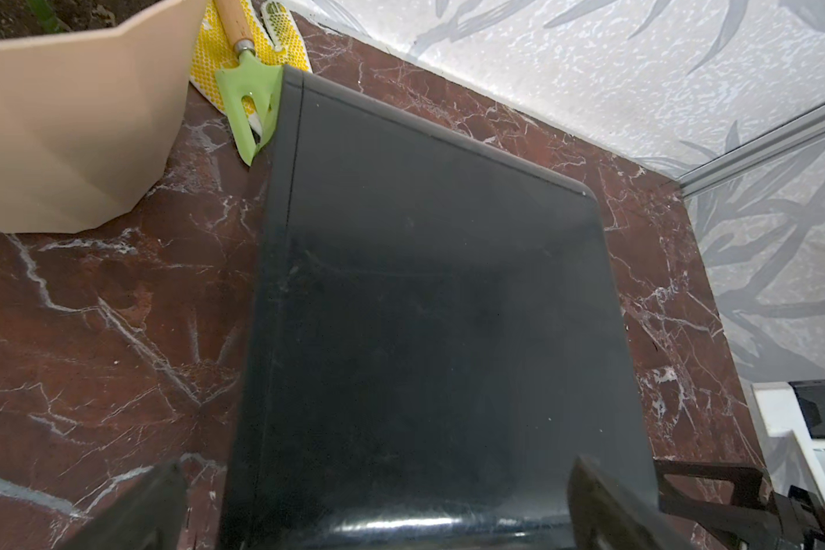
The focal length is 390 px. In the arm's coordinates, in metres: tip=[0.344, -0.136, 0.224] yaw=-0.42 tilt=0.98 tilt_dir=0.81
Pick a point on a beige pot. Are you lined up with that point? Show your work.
Beige pot: at (22, 132)
Spot straight below the gripper: (335, 473)
Offset right in the image ≈ -0.116 m
Offset up in the image ≈ 0.110 m
Image right, in the arm's axes = (cos(yaw), sin(yaw)) = (cos(-0.42), sin(-0.42)) = (0.913, -0.408)
Image up, in the arm's axes = (-sin(yaw), cos(yaw)) = (0.408, 0.913)
Move = offset right × image right + offset up × image up = -0.116 × (0.913, -0.408) + 0.110 × (0.408, 0.913) = (-0.061, 0.148) m
New position = tip + move = (0.344, -0.136) + (-0.061, 0.148) = (0.283, 0.012) m
Length of the move = √((-0.061)² + 0.148²) = 0.160 m
Lined up (within 0.02 m)? 0.160 ≥ 0.02, so no
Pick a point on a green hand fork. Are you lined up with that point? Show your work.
Green hand fork: at (251, 81)
Spot straight below the gripper: (335, 473)
Offset right in the image ≈ -0.031 m
Offset up in the image ≈ 0.290 m
Image right, in the arm's axes = (cos(yaw), sin(yaw)) = (cos(-0.42), sin(-0.42)) = (0.913, -0.408)
Image up, in the arm's axes = (-sin(yaw), cos(yaw)) = (0.408, 0.913)
Move = offset right × image right + offset up × image up = -0.031 × (0.913, -0.408) + 0.290 × (0.408, 0.913) = (0.090, 0.277) m
New position = tip + move = (0.344, -0.136) + (0.090, 0.277) = (0.434, 0.141) m
Length of the move = √(0.090² + 0.277²) = 0.291 m
Lined up (within 0.02 m)? 0.291 ≥ 0.02, so no
